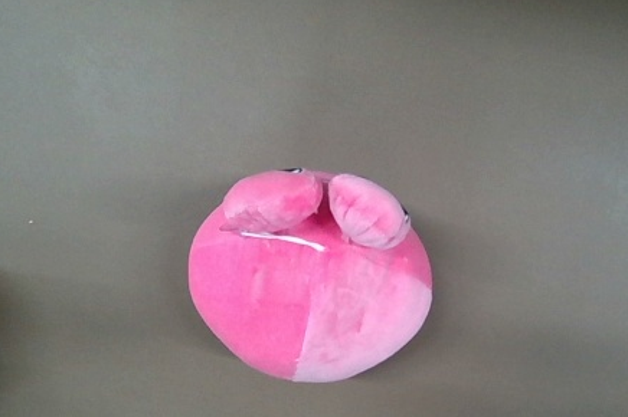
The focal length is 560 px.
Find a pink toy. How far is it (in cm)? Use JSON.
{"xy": [311, 273], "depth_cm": 36.2}
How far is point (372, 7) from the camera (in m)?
0.472
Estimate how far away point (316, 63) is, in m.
0.478
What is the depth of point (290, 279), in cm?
36.7
